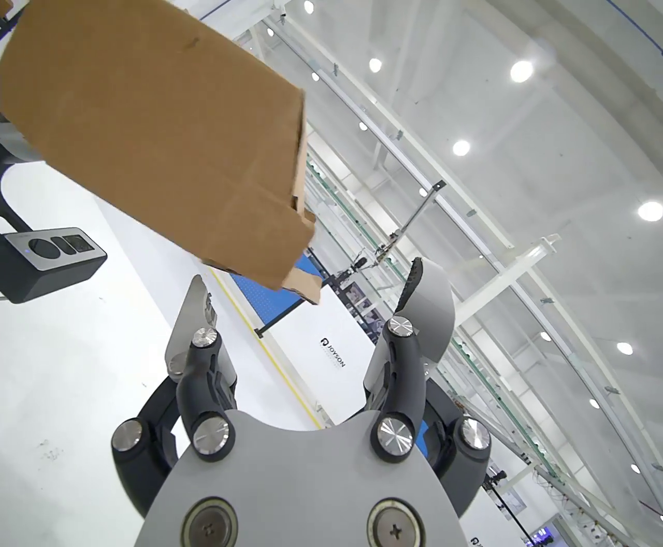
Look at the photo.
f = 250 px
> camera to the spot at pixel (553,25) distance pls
2.60m
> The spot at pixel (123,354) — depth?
0.43m
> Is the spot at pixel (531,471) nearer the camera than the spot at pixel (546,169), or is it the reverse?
the spot at pixel (546,169)
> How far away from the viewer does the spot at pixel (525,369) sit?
4.32m
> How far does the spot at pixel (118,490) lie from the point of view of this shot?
0.28m
